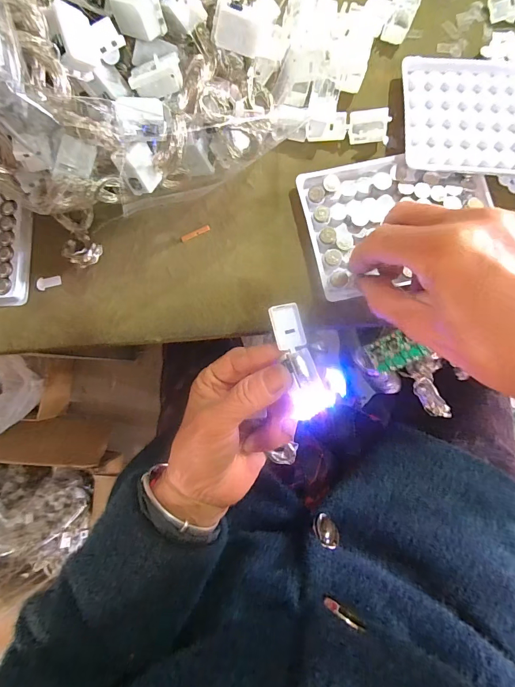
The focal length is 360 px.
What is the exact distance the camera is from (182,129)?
0.601ft

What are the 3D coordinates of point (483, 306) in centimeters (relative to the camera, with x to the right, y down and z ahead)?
(9.6, -1.7, 16.2)

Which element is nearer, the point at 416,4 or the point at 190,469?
the point at 190,469

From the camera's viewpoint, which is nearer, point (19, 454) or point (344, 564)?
point (344, 564)

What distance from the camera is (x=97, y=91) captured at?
0.600 feet

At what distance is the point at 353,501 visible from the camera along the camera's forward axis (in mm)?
356

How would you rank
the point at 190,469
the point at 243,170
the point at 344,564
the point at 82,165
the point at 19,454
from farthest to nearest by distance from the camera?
the point at 19,454 → the point at 344,564 → the point at 243,170 → the point at 190,469 → the point at 82,165

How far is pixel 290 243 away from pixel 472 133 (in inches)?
5.90

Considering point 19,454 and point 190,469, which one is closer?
point 190,469

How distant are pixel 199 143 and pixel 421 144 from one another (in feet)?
0.513

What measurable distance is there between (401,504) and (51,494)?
2.364ft

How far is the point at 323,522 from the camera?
33.5 cm

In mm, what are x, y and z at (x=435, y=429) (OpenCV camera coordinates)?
(198, 94, 430)

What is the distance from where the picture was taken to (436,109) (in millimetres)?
258

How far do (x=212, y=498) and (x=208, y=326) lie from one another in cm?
11.4

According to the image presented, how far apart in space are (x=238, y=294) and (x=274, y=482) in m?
0.209

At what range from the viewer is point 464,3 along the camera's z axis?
0.917 feet

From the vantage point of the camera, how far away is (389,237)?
0.595ft

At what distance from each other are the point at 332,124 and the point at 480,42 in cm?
13.9

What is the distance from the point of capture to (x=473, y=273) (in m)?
0.156

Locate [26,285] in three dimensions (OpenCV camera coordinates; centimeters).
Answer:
(-16.8, -4.3, 24.5)

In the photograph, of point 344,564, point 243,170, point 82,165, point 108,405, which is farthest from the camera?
point 108,405

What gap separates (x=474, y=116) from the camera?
0.257 meters
